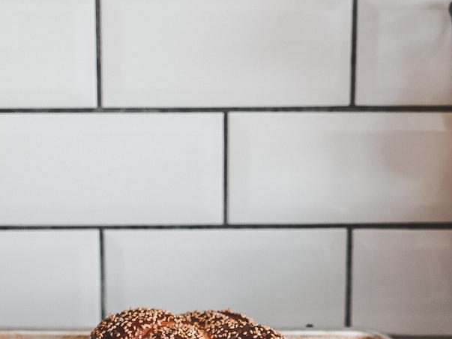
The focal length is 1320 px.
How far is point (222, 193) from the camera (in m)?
0.92
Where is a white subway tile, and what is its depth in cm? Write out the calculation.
Position in the image: (227, 48)
Edges: (103, 50), (348, 48)
Span in the image = √((348 - 103)² + (50 - 48)²) = 245 px
Actual span ≈ 16.6 cm
Depth = focal length · actual span / span in the image = 1320 · 16.6 / 245 = 89.4 cm
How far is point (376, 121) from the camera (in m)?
0.91
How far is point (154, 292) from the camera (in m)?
0.95
